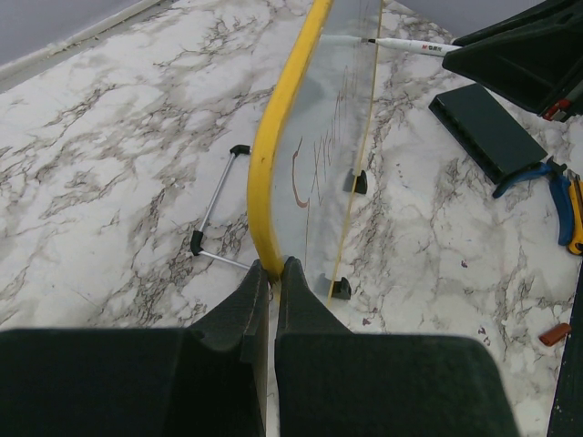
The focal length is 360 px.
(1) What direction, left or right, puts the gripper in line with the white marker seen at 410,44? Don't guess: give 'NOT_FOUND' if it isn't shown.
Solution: right
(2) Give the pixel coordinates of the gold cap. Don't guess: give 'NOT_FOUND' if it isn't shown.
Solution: NOT_FOUND
